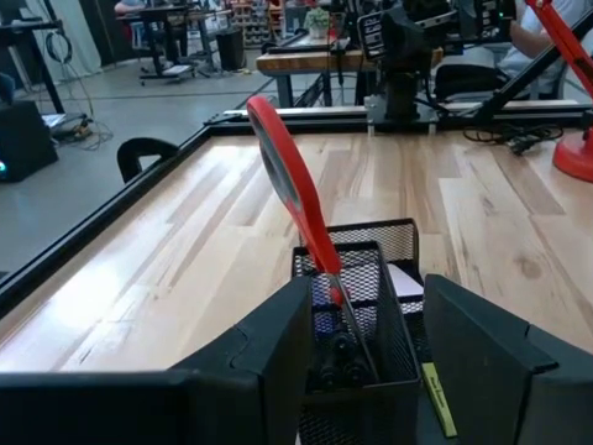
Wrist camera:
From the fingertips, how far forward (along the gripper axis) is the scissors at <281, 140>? About 8.7cm.
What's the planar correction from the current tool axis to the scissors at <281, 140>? Left: 3.6cm, up: 3.0cm.
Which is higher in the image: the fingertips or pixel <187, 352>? The fingertips.
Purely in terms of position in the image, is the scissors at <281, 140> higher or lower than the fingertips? Higher.
